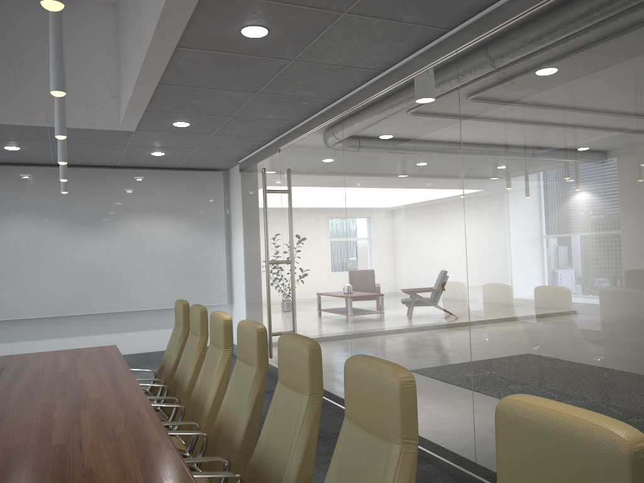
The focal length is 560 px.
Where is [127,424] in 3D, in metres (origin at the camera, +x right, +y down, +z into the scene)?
(-1.09, 1.03, 3.14)

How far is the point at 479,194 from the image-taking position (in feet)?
13.5

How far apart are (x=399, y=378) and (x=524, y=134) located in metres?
2.40

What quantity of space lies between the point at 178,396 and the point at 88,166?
610 centimetres

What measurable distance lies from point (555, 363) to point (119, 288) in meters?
7.87

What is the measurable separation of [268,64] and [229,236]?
20.0ft

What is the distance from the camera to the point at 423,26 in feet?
13.8

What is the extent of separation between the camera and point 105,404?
3608 mm

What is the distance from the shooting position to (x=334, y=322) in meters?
6.44

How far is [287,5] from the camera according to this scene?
12.4 feet

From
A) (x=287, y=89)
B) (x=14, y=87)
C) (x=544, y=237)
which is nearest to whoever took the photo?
(x=544, y=237)

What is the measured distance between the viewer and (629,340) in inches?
120

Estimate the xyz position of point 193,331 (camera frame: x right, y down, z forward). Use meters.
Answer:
(-1.15, 0.80, 4.99)

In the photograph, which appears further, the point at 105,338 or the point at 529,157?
the point at 105,338

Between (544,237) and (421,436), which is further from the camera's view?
(421,436)

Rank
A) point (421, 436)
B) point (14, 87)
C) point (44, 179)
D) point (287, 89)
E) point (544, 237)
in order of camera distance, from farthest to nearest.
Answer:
point (44, 179)
point (14, 87)
point (287, 89)
point (421, 436)
point (544, 237)

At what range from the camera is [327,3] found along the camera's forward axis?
12.3 ft

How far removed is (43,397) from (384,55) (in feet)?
12.3

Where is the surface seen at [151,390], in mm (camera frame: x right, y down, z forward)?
(-1777, 1548, 5806)

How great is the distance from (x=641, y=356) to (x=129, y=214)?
8523mm

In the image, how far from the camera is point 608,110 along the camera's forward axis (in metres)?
3.13

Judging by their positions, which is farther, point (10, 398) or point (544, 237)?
point (10, 398)

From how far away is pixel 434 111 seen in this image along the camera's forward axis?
4.60 metres
